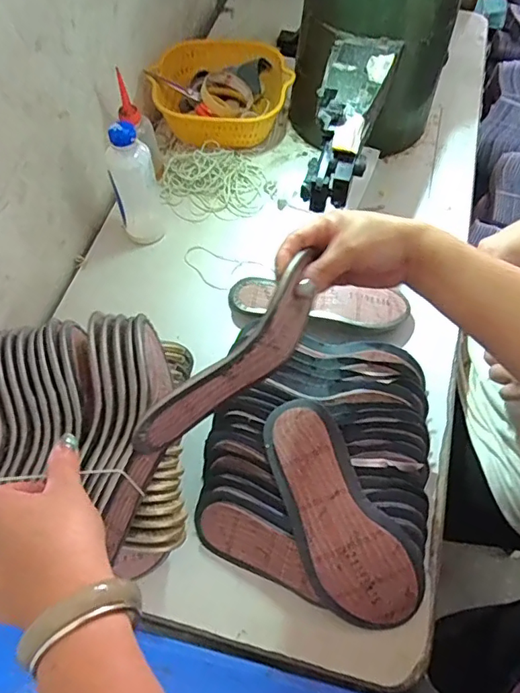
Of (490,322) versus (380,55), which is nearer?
(490,322)

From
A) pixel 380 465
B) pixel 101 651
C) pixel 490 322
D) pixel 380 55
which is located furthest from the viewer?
pixel 380 55

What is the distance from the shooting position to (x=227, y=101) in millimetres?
878

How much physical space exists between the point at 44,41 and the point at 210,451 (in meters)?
0.49

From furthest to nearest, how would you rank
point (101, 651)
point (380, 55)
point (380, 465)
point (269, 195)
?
point (269, 195) > point (380, 55) > point (380, 465) > point (101, 651)

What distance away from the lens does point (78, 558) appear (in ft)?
0.99

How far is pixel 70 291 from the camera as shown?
710 mm

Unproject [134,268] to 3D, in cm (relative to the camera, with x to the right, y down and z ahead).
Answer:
(-17.8, -11.1, 73.7)

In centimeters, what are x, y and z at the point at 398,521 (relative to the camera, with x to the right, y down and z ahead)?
(13.3, 16.9, 50.2)

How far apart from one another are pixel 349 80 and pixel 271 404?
16.17 inches

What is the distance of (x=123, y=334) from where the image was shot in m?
0.45

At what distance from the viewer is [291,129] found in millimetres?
876

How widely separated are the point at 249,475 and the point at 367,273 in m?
0.24

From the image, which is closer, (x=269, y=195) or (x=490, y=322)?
(x=490, y=322)

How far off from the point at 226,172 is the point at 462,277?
1.630 feet

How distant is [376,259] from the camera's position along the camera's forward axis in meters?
0.43

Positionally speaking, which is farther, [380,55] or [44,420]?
[380,55]

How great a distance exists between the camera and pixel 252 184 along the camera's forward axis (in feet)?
2.65

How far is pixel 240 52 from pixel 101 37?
0.28 meters

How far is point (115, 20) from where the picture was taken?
720mm

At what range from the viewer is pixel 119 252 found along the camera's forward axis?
0.75 m

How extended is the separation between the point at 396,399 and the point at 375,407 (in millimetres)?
28

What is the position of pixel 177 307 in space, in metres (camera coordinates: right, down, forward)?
(-0.112, -0.054, 0.709)
